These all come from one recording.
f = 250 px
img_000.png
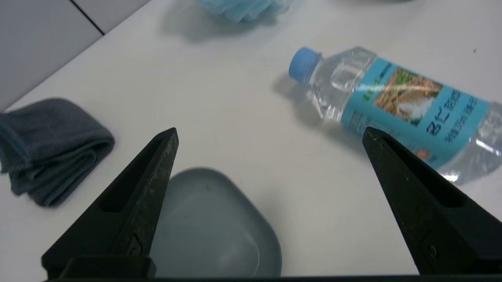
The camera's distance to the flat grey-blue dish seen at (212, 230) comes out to 227 millimeters.
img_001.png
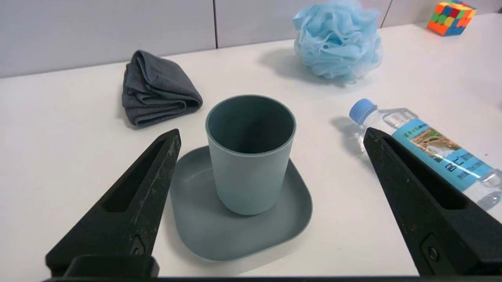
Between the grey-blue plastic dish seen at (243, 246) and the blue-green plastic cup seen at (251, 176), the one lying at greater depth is the grey-blue plastic dish.
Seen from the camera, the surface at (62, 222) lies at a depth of 249 millimeters.
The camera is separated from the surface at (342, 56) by 385 millimeters.
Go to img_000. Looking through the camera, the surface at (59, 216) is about 269 millimeters away.
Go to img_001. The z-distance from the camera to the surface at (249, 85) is 420 millimeters.
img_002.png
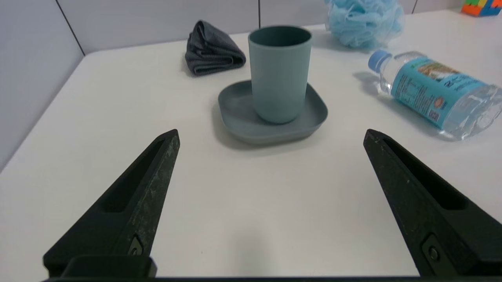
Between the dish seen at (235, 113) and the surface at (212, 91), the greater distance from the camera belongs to the surface at (212, 91).
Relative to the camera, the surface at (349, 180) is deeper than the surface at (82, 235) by 193 millimeters.
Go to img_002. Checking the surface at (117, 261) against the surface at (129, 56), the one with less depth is the surface at (117, 261).
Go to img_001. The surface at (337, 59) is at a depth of 386 millimeters.
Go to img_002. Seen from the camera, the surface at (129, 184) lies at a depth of 86 millimeters.
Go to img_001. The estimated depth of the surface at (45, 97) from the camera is 385 millimeters.
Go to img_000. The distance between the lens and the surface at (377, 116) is 191 millimeters.
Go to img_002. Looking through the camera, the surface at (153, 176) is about 89 millimeters away.
